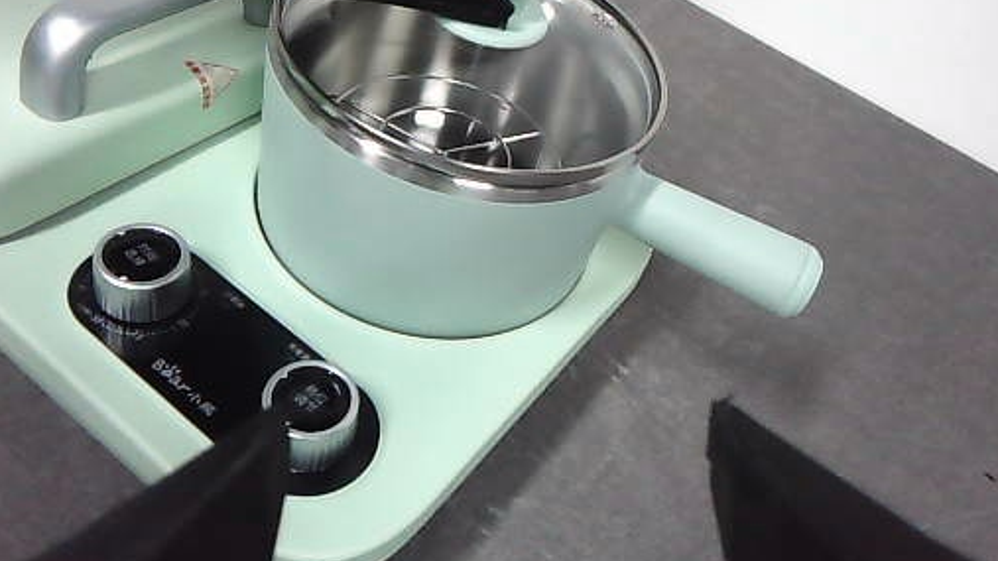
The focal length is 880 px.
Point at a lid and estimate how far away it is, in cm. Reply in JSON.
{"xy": [546, 101], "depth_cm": 40.4}
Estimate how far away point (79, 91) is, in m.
0.341
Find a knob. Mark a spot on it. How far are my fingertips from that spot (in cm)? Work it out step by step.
Where the fingertips would meet: pixel (505, 434), depth ≈ 12.3 cm
Knob: pixel (142, 272), depth ≈ 32.0 cm
Ahead = object depth - fingertip depth = 32.0 - 12.3 = 19.7 cm
Right of the fingertips ≈ -12.9 cm
Down from the fingertips ≈ -1.1 cm
Total distance = sqrt(ahead^2 + right^2 + down^2) = sqrt(19.7^2 + (-12.9)^2 + (-1.1)^2) = 23.6 cm
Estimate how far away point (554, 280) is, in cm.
36.0
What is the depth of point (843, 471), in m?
0.432
